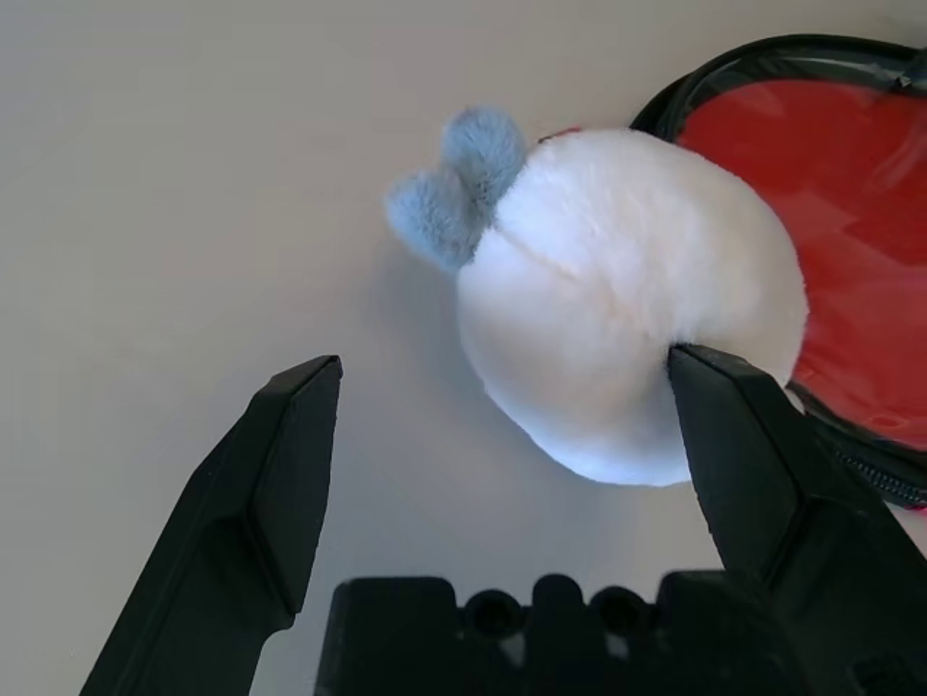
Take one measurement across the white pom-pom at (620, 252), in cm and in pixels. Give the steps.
Actual size: about 6.9 cm
Endpoints: (484, 389), (710, 163)
Size in the image = sqrt((710 - 484)^2 + (389 - 163)^2) = 320 px
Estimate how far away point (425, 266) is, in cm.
18.5
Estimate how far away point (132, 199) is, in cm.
18.3
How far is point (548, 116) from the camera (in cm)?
21.9
